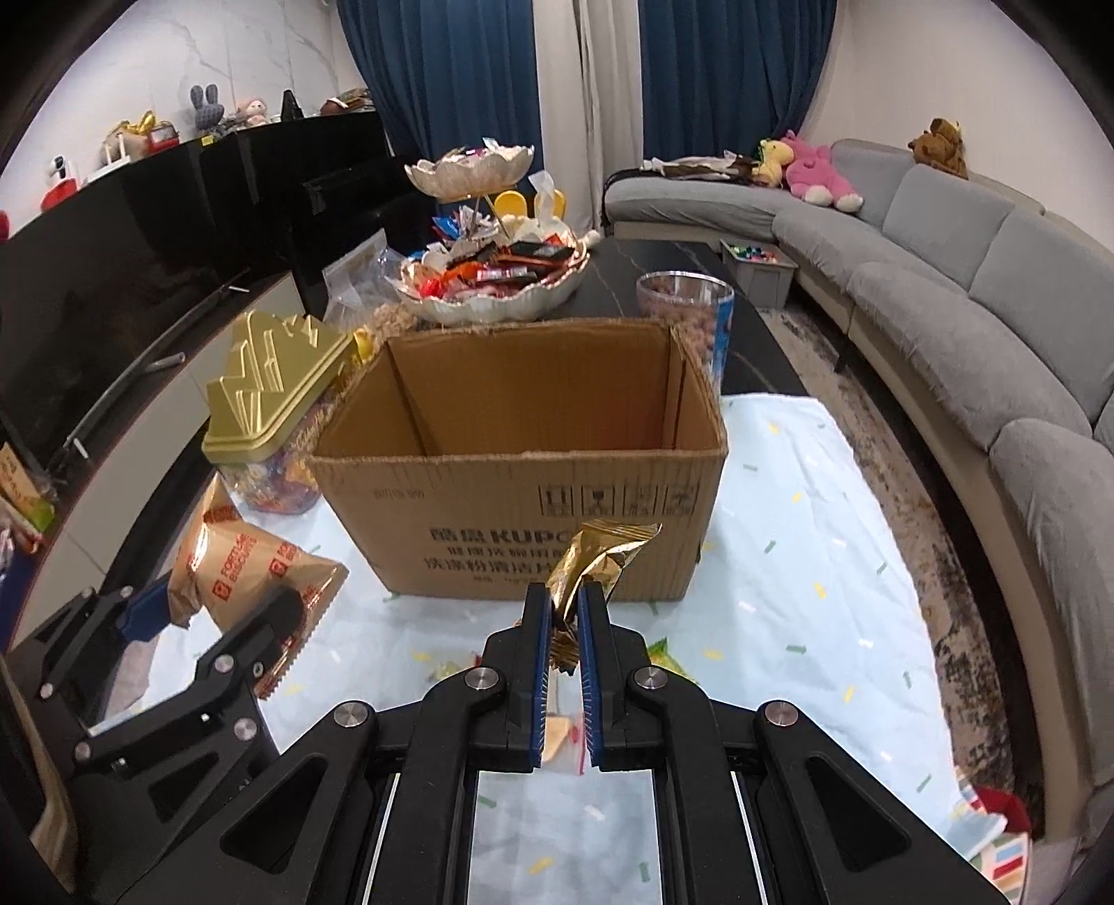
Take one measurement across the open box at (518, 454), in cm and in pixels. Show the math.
True size ≈ 20.5 cm
Edge pixels: (516, 599), (520, 323)
Size in the image = √((520 − 516)² + (599 − 323)²) = 276 px
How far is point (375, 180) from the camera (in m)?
1.613
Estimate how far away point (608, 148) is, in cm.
198.3
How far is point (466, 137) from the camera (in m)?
1.873
